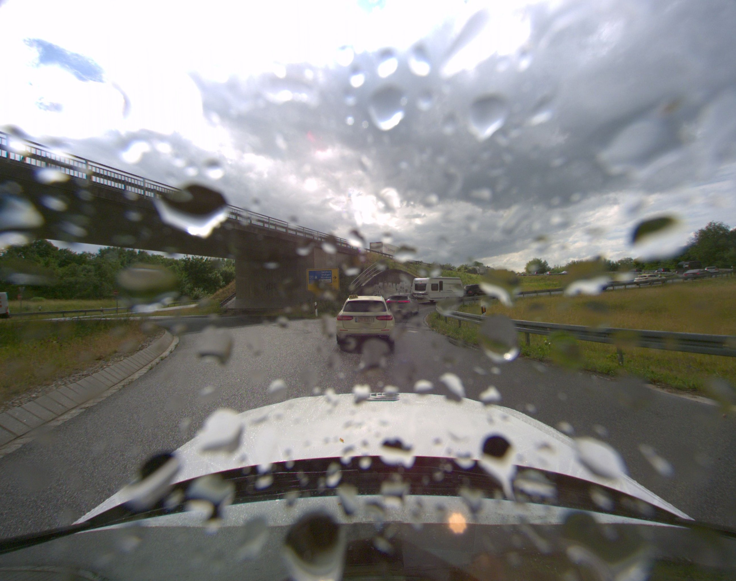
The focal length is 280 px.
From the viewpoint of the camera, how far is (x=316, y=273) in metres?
22.4

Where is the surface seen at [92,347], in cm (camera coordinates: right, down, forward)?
(-639, 131, 626)

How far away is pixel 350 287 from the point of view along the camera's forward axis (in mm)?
26532

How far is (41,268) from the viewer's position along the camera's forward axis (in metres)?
48.5

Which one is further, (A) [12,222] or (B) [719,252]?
(B) [719,252]

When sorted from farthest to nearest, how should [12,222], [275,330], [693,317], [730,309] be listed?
[730,309], [693,317], [12,222], [275,330]

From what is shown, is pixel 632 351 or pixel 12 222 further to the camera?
pixel 12 222

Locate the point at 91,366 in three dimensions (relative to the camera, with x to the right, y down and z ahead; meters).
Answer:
(-5.11, 1.40, 4.99)

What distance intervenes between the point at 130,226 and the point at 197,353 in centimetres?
1246

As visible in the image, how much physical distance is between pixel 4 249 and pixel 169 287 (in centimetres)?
4404

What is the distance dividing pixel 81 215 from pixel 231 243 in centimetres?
810

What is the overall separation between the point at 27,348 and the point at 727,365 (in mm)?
15813

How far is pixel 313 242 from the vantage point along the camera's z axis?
26955 mm

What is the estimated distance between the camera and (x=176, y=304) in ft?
170

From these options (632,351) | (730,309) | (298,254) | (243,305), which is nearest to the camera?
(632,351)

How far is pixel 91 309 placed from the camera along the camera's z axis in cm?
4078

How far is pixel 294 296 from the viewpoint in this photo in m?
28.6

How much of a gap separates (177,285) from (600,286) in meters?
79.2

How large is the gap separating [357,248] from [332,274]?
1362 centimetres

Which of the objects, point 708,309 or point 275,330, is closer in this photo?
point 275,330

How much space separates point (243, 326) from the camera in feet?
45.7

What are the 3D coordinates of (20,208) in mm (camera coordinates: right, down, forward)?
(-14636, -3287, 11426)

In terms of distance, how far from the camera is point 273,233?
73.1 ft
